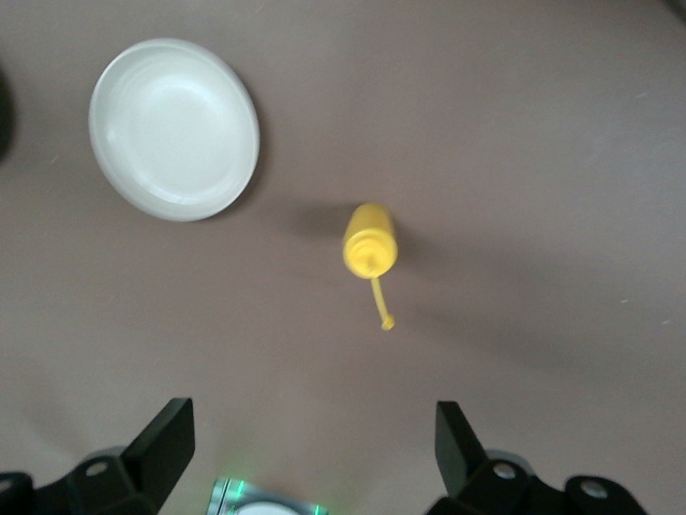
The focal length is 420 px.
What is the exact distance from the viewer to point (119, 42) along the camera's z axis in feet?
1.57

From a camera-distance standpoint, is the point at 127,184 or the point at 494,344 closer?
the point at 127,184

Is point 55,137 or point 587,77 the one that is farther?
point 55,137

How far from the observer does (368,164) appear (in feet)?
1.64

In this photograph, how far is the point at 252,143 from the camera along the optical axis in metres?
0.49

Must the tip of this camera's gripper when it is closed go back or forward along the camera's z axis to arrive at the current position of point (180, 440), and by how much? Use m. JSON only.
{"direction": "back", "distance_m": 0.024}

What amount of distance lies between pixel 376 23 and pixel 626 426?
25.10 inches

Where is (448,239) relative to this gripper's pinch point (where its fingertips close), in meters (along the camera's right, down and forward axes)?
(0.140, -0.084, 0.357)

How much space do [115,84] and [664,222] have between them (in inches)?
26.27

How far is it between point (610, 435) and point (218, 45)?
74.2 centimetres

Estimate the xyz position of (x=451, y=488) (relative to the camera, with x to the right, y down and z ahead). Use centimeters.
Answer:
(3.2, 6.9, 12.4)

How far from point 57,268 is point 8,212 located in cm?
9.6

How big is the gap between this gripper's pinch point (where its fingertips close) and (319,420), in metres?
0.51

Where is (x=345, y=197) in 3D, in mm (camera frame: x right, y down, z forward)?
(0, -76, 516)

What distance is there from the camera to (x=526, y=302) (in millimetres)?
540

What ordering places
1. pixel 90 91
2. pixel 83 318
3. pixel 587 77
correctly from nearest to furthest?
pixel 587 77 → pixel 90 91 → pixel 83 318

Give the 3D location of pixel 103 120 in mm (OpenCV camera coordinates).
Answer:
(-288, -165, 489)

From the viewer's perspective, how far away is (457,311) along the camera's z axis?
55.3cm

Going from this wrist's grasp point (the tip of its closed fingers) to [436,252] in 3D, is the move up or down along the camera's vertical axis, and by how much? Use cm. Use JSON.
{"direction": "up", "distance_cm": 6.8}

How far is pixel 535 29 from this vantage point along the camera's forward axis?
1.431 ft

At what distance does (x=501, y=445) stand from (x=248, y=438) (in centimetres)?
39.3

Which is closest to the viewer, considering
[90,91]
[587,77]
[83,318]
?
[587,77]

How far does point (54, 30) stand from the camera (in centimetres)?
48.2

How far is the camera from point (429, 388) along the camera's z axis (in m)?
0.60

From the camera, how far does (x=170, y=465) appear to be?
0.13 metres

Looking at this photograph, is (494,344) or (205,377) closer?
(494,344)

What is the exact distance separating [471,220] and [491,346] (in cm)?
18.1
